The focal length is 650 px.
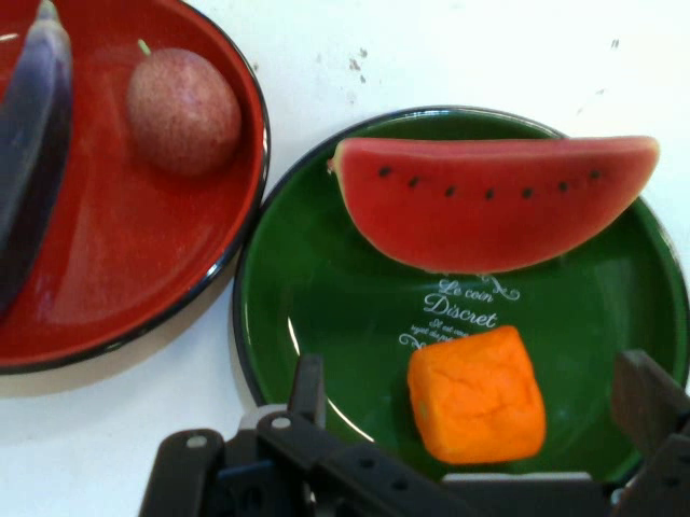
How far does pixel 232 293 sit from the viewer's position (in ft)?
1.057

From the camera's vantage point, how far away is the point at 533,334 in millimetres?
340

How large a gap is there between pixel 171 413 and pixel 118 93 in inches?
7.80

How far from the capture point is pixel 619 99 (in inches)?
15.94

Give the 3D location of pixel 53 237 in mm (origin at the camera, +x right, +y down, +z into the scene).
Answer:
(-160, -11, 361)

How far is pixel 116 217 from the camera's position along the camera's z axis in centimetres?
36.7

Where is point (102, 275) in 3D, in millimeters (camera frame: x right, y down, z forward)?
(-131, 9, 353)

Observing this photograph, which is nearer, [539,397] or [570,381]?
[539,397]

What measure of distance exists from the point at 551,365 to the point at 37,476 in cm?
25.8

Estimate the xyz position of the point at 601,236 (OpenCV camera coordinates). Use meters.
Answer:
(0.136, -0.011, 0.350)

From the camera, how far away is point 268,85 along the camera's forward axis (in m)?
0.406

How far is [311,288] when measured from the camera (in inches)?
13.59

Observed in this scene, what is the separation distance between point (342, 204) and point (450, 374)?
120mm

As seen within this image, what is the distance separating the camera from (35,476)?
31.6cm

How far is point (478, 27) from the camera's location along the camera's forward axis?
42.6 cm

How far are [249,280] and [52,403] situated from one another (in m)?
0.117

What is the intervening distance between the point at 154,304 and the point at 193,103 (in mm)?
104

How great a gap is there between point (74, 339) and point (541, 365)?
23.3cm

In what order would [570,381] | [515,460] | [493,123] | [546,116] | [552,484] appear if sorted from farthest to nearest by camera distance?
[546,116] → [493,123] → [570,381] → [515,460] → [552,484]

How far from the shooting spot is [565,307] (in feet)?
1.134

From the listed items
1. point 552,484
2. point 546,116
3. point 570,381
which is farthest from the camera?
point 546,116

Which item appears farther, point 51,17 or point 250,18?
point 250,18

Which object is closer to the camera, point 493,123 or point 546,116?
point 493,123
